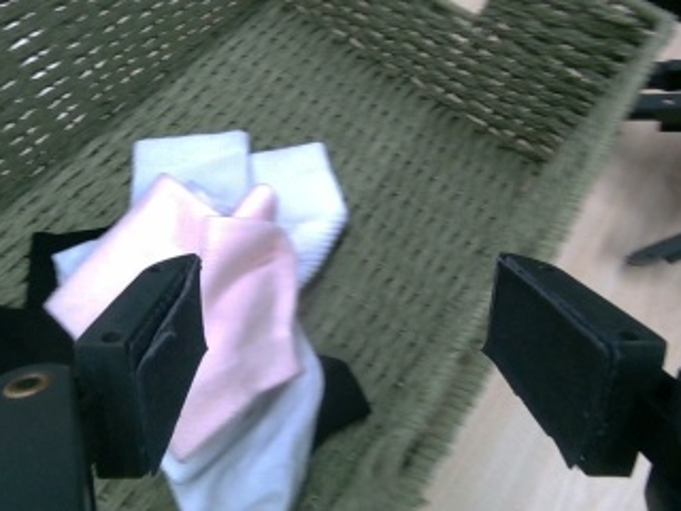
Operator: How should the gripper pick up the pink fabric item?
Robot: Pinch a raised fold and lift gently.
Operator: Quick one: depth of the soft pink cloth at x=239, y=290? Roughly is fine.
Robot: The camera is 0.19 m from the soft pink cloth at x=239, y=290.
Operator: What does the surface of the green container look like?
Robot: It has a woven texture with rows of small gaps.
Operator: what is distance of the white cloth at x=305, y=203 to the camera
Roughly is fine.
Robot: That's 0.27 m.
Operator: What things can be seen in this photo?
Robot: A green woven basket holds pink, pale blue-white and black fabric items, with black gripper fingers in front and a pale floor with some dark objects outside.
